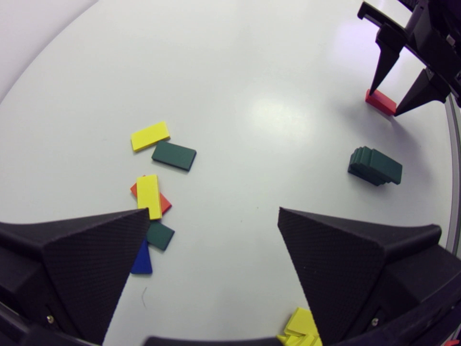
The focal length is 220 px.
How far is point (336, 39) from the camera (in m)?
0.27
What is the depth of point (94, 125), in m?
0.25
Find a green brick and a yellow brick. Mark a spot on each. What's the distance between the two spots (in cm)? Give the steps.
Green brick: pixel (174, 155), depth: about 21.3 cm
Yellow brick: pixel (150, 135), depth: about 22.5 cm
Difference across the image: about 3.6 cm
Depth difference = 22.5 - 21.3 = 1.2 cm
Total distance = sqrt(difference across the image^2 + depth difference^2) = sqrt(3.6^2 + 1.2^2) = 3.8 cm
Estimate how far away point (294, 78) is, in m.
0.24
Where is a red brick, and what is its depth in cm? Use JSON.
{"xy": [380, 102], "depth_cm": 20.8}
